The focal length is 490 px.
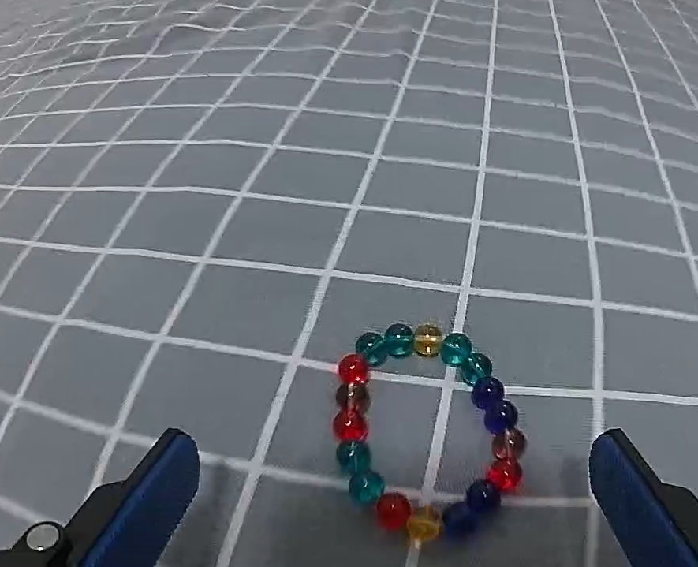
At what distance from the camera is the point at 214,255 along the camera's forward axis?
0.608ft

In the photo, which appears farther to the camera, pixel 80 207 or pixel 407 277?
pixel 80 207

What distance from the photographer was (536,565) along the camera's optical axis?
108 millimetres

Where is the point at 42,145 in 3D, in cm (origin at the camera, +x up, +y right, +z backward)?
(8.7, -19.5, -25.3)

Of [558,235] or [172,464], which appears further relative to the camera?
[558,235]

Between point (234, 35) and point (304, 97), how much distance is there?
11.6cm

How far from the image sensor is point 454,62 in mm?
282

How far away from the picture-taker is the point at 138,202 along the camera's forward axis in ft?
0.69

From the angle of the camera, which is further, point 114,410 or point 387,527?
point 114,410

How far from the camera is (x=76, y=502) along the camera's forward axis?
124 mm

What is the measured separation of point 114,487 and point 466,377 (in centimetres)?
10.7

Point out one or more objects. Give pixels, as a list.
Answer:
- multicoloured glass-bead bracelet (427, 435)

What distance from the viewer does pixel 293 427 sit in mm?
140

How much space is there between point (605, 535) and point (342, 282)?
0.12m

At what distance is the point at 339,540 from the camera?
0.385 feet

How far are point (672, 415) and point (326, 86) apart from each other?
24.0 centimetres

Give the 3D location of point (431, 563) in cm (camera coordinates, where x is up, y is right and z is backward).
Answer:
(-7.4, 2.0, -11.2)

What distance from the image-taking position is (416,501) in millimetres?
123
